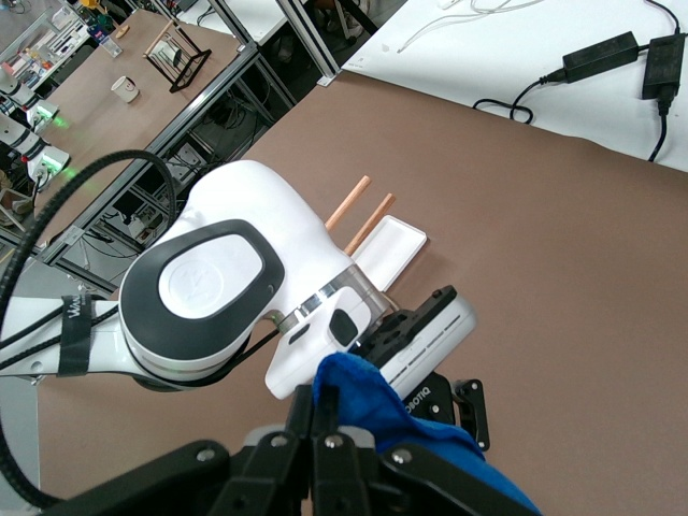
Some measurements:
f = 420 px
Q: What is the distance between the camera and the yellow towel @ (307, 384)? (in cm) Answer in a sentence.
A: I can't tell, because I don't see any yellow towel.
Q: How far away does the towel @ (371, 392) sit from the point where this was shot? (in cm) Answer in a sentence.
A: It's 15.7 cm away.
